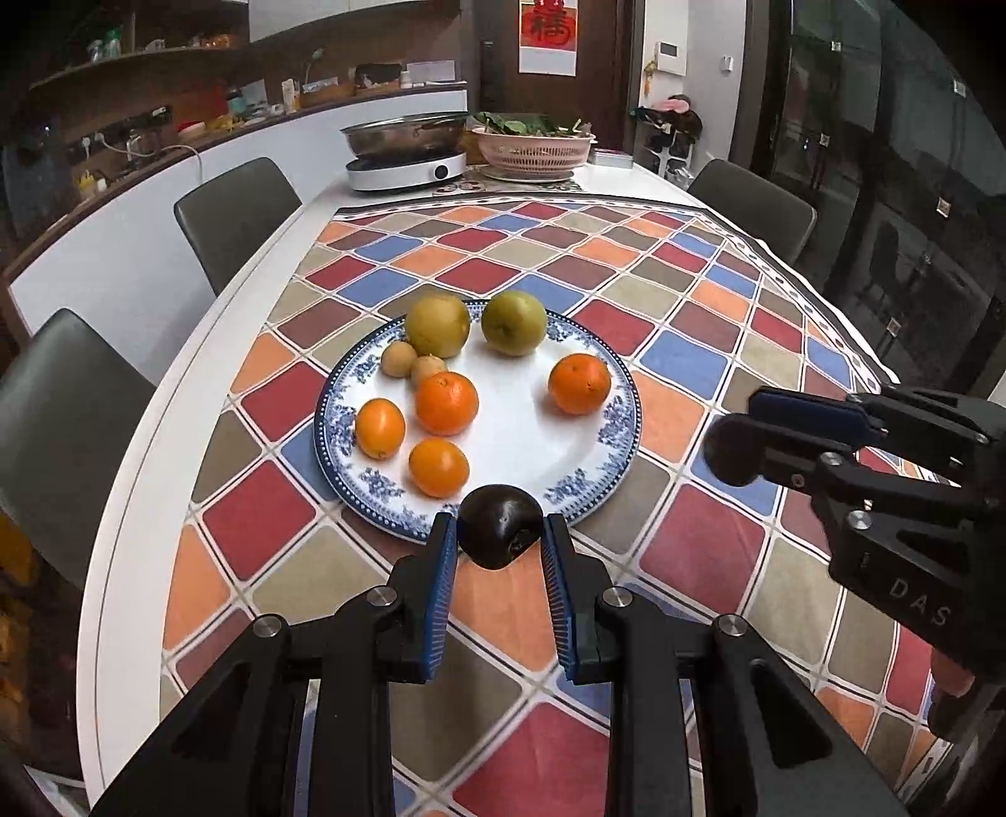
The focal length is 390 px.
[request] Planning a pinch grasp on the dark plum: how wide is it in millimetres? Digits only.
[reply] 28
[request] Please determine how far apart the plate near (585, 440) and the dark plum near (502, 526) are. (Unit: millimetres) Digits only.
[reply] 135
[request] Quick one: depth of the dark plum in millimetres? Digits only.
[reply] 116
